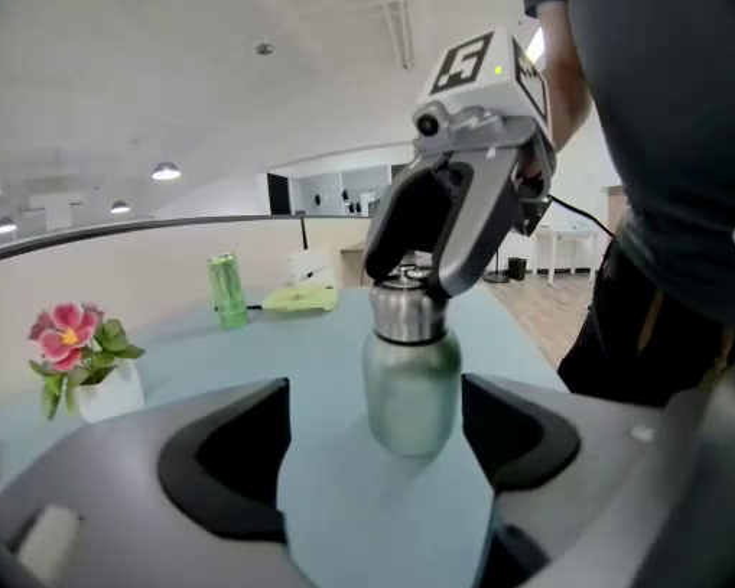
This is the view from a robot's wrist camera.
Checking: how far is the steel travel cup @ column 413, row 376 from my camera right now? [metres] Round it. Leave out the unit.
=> 0.13
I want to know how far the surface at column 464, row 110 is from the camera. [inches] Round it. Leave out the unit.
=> 5
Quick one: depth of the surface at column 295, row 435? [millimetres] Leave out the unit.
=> 179
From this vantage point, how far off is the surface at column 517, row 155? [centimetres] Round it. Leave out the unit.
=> 10
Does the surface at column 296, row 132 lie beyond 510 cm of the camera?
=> Nope
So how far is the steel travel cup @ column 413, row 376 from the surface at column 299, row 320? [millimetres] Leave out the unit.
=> 347
